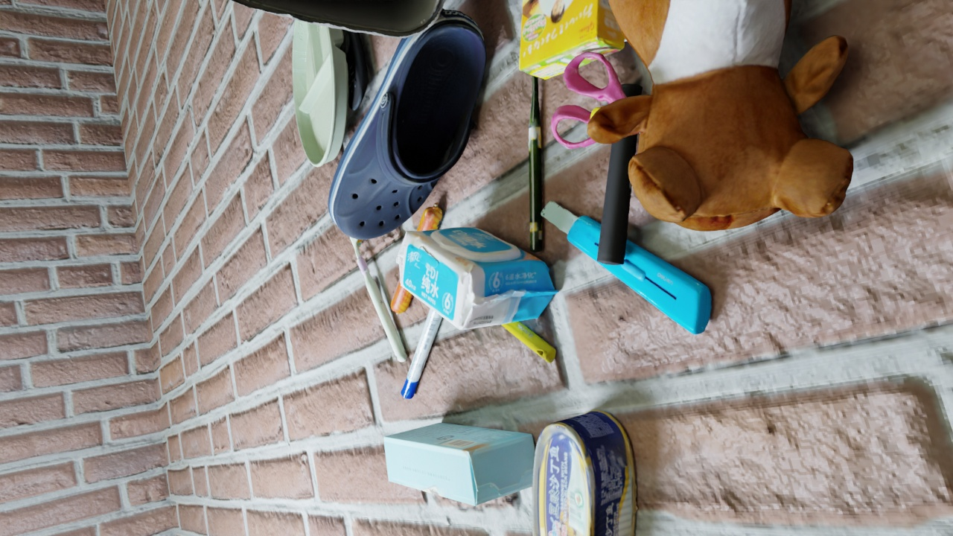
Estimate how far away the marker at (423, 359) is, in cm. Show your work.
Edge pixels: (437, 312), (405, 398)
True span parallel to the image plane ≈ 10.5 cm
Span in pixels = √((437 − 405)² + (398 − 312)²) = 92 px
Focal length ≈ 680 px
Distance from the camera = focal length × true span ÷ span in pixels = 680 × 10.5 ÷ 92 = 77.6 cm
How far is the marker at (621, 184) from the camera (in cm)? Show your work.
Edge pixels: (631, 84), (610, 264)
True span parallel to the image plane ≈ 13.3 cm
Span in pixels = √((631 − 610)² + (264 − 84)²) = 181 px
Distance from the camera = focal length × true span ÷ span in pixels = 680 × 13.3 ÷ 181 = 50.0 cm
